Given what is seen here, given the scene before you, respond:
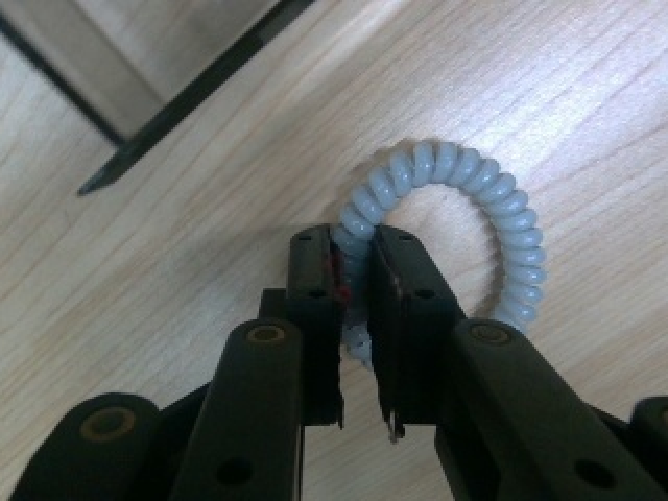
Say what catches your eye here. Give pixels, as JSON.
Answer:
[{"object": "pale blue-grey coiled hair tie", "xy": [481, 197]}]

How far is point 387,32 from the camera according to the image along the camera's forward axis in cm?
9.3

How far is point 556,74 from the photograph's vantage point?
9.8 cm

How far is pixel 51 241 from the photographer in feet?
0.33

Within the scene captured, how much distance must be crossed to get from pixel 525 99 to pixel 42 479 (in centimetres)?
10.6

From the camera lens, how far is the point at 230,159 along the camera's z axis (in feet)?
0.32

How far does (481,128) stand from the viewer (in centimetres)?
10.0

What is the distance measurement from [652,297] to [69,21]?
0.15 metres

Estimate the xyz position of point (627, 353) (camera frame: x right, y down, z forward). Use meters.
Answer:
(0.075, 0.026, 0.120)

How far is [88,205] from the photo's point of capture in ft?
0.33

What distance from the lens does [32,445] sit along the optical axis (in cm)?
11.7

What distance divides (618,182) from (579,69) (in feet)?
0.09

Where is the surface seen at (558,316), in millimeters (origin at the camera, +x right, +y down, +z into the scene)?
(55, 16, 115)

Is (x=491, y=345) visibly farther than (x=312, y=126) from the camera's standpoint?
No

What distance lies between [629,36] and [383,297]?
7.5 cm

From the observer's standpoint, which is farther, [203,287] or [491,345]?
[203,287]

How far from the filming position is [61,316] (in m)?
0.11
